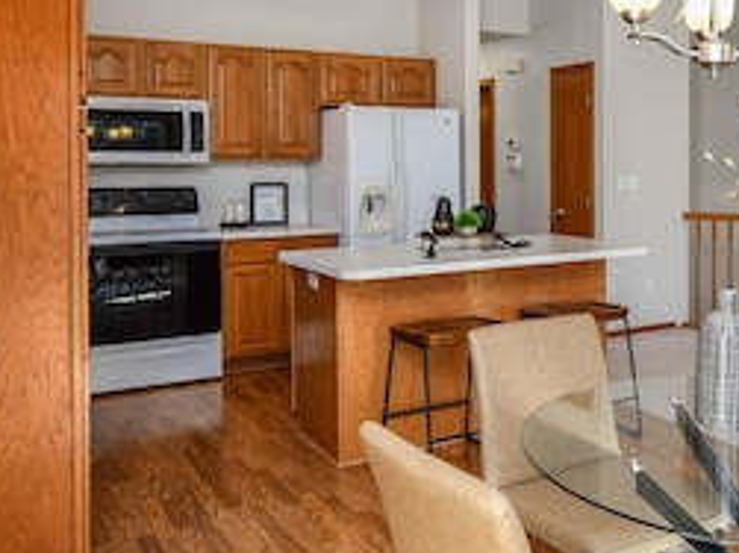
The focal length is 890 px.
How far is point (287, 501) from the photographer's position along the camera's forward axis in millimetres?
3658

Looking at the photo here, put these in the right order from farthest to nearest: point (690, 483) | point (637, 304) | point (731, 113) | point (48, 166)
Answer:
point (731, 113), point (637, 304), point (48, 166), point (690, 483)

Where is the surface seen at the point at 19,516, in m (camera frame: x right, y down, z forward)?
(-0.87, 0.60, 2.57)

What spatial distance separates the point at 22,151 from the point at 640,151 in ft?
16.3

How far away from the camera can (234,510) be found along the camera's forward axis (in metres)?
3.61

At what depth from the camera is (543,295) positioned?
175 inches

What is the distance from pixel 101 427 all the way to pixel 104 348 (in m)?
0.62

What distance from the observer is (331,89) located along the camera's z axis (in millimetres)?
6003

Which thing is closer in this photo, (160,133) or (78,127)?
(78,127)

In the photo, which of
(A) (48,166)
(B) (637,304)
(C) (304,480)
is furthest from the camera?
(B) (637,304)

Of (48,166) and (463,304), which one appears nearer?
(48,166)

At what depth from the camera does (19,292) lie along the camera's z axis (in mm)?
2477

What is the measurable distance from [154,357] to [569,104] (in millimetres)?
3441

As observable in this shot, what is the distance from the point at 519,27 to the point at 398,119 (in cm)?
189

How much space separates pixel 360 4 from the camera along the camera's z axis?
6304 millimetres

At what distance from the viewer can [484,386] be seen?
2.40m

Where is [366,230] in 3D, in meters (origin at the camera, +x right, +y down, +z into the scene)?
(0.01, -0.30, 5.72)

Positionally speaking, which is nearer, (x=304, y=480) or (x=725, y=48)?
(x=725, y=48)

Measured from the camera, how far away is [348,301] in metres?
3.98

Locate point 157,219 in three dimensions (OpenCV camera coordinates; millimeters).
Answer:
(-1241, -374, 5681)

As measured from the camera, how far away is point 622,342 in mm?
6263

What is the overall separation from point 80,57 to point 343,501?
77.3 inches

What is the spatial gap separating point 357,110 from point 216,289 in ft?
4.50
